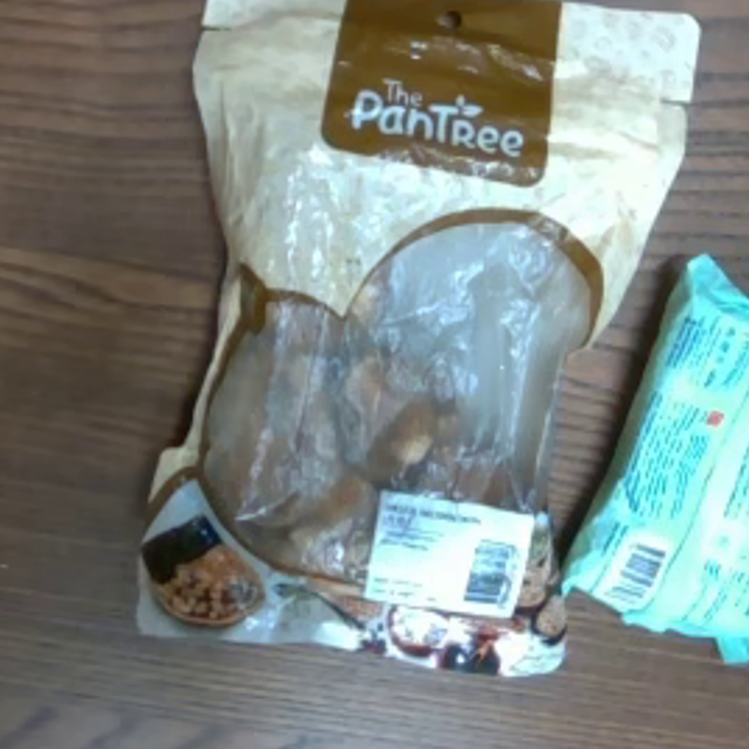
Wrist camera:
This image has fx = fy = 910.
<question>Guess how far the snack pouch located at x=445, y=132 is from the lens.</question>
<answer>Its depth is about 27.7 cm.</answer>
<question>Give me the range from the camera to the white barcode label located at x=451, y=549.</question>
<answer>Approximately 28.6 cm.</answer>
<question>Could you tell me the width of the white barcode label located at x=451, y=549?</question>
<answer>4.8 cm</answer>
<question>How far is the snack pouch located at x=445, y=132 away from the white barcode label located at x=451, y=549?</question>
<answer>approx 12.9 cm</answer>
